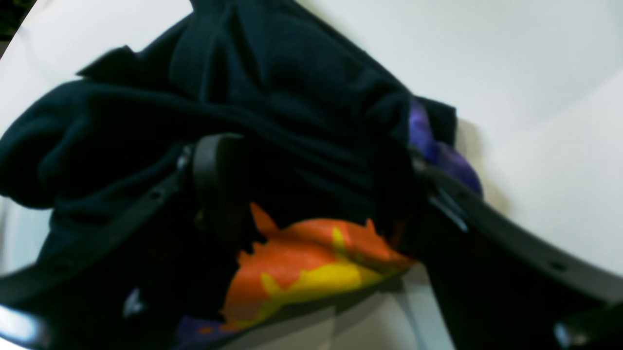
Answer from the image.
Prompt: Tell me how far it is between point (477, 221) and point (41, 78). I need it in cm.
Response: Approx. 32.7 centimeters

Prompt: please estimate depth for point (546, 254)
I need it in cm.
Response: Approx. 5.3 centimeters

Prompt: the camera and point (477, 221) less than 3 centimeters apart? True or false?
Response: False

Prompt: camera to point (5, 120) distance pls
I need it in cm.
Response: Approx. 21.8 centimeters

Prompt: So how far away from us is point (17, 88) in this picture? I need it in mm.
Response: Approx. 230 millimeters

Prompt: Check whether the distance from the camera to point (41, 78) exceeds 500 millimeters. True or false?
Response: False

